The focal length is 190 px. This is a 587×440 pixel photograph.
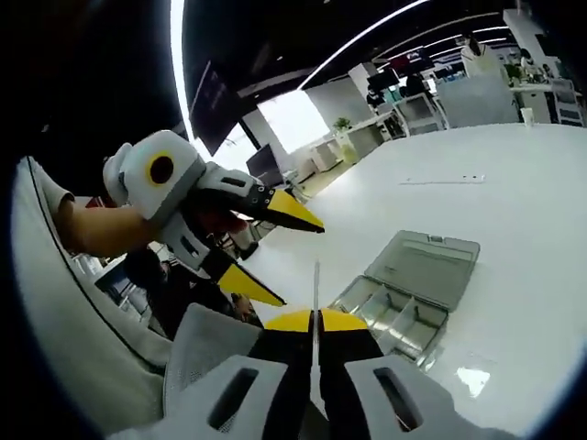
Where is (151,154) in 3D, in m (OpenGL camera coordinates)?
(-0.117, 0.051, -0.102)

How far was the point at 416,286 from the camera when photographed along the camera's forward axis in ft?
0.770

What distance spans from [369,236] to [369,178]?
410 mm

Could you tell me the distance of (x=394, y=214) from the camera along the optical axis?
1.515ft

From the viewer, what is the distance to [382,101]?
338.8 centimetres

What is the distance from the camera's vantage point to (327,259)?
0.466 meters

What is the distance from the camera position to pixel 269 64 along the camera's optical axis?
2.942 meters

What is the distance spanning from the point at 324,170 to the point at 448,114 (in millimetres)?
4308

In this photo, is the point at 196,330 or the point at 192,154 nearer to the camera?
the point at 192,154

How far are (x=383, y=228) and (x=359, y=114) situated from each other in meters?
6.202

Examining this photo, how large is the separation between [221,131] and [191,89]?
2.586m

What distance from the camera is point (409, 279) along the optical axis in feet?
0.835

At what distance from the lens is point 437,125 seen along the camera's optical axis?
154.5 centimetres

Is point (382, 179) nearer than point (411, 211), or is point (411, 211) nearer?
point (411, 211)

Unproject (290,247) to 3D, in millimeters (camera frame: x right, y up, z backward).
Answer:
(-60, -79, -638)

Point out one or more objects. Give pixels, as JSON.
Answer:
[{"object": "white tabletop", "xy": [514, 202]}, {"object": "thin clear divider", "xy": [316, 302]}]

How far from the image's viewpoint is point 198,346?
0.227m

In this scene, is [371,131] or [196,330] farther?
[371,131]
